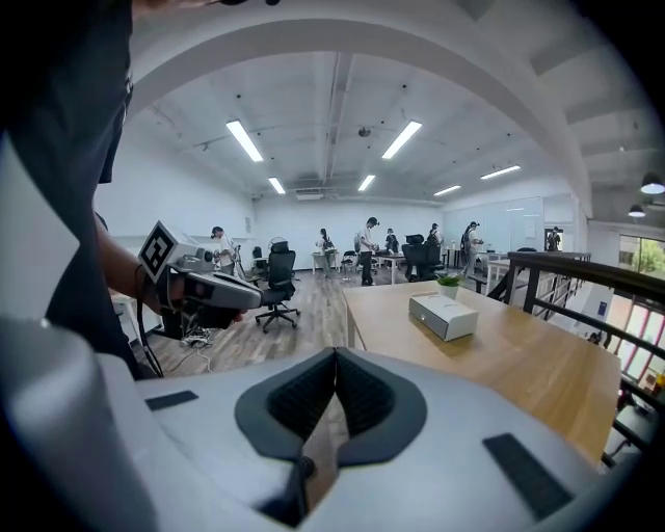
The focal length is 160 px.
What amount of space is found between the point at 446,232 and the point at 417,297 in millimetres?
6696

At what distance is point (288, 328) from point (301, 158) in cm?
411.7

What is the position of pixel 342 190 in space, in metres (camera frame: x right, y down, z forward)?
(0.280, -2.849, 5.396)

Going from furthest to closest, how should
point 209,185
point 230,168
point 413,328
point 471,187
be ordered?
point 471,187 > point 230,168 > point 209,185 > point 413,328

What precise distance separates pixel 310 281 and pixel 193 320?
436.9 centimetres

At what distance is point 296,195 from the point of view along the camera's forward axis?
17.087 feet

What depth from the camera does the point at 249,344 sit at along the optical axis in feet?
5.399

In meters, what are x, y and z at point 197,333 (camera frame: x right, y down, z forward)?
(-1.829, 0.865, 1.619)

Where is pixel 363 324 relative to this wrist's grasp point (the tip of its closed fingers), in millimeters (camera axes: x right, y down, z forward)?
(119, 168, 486)

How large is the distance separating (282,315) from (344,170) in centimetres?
461.9

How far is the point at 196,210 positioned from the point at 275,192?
3222 millimetres

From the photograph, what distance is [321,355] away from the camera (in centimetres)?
9.7

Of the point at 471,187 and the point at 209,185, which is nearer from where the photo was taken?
the point at 209,185

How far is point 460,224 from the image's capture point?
4.903m

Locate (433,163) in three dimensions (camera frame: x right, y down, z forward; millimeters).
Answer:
(3042, -3223, 3826)

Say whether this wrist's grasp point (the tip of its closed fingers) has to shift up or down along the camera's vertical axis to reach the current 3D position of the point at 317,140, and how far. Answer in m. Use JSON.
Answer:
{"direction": "up", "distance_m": 2.918}

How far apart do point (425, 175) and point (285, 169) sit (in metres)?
4.729

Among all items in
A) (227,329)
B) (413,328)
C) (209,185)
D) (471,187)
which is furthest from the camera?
(471,187)

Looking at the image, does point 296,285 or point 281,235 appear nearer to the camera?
point 296,285

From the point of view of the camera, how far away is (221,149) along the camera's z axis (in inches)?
100.19

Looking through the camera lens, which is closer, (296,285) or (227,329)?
(227,329)

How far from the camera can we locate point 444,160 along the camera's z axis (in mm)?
3567

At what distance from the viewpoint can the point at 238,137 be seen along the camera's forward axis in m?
1.767

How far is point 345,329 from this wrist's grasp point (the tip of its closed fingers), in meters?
2.019

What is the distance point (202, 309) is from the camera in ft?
0.626

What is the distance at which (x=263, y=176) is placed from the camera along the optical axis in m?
4.236

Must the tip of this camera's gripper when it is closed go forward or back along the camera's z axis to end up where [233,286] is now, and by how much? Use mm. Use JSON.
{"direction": "forward", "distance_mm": 78}
